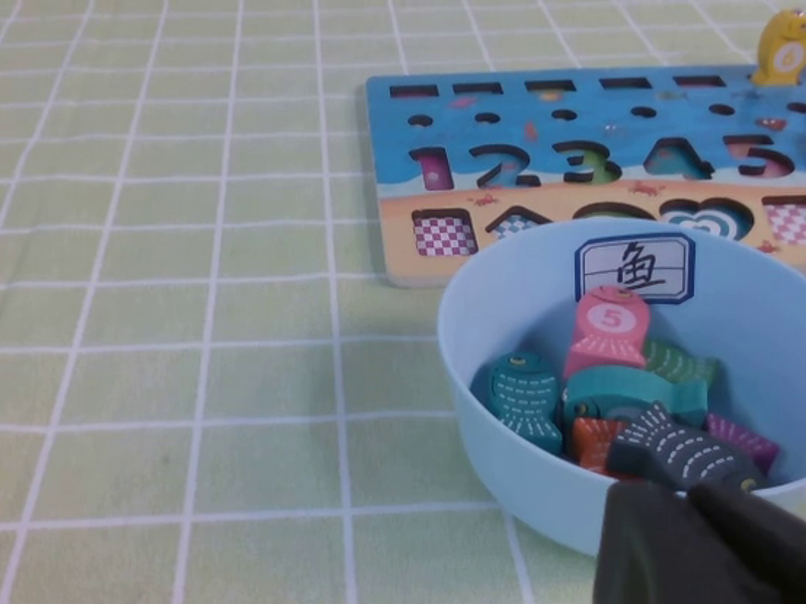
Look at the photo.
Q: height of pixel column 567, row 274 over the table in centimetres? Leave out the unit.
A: 3.0
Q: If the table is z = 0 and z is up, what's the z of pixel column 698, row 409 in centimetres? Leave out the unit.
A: 2.4
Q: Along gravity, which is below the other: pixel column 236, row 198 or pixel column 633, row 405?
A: pixel column 236, row 198
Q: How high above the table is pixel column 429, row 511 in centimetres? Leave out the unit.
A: 0.0
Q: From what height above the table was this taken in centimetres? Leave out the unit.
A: 21.1
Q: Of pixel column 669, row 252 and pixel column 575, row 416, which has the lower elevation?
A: pixel column 575, row 416
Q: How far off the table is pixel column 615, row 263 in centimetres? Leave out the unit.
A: 3.4
